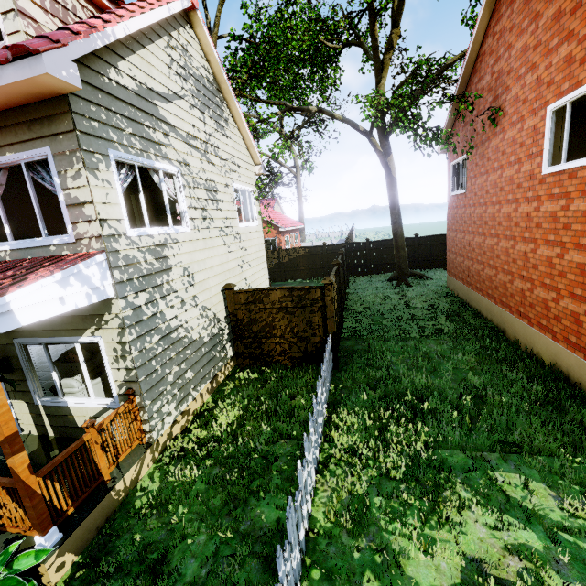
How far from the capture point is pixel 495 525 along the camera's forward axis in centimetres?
365

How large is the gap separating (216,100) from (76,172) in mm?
5849

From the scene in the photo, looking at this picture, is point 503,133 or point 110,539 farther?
point 503,133

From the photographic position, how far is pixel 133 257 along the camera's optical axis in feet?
16.8

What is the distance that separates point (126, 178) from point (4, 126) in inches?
65.8

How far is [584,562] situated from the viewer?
128 inches

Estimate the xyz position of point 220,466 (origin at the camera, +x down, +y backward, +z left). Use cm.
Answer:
(301, -509, 126)

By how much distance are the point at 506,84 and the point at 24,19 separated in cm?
1059

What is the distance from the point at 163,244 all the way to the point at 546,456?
762cm

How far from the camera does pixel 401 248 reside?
51.9ft

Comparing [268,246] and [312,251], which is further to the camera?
[268,246]

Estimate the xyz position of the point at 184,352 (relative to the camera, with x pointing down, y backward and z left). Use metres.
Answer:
(1.30, -6.44, 2.39)

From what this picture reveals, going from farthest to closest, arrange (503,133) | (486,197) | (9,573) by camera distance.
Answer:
1. (486,197)
2. (503,133)
3. (9,573)

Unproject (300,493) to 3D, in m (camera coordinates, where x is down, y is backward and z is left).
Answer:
(2.51, -3.66, -0.10)

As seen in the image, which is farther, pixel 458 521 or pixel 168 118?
pixel 168 118

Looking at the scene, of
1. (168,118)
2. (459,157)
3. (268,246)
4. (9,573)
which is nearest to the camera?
(9,573)

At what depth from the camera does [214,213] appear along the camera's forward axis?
815cm

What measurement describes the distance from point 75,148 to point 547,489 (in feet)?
27.2

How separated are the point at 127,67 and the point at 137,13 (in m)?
0.92

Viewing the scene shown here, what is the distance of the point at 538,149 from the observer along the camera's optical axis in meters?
6.84

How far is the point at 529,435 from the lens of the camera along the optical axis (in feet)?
16.1

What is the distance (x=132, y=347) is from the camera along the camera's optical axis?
5.00m

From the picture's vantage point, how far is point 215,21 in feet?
62.8
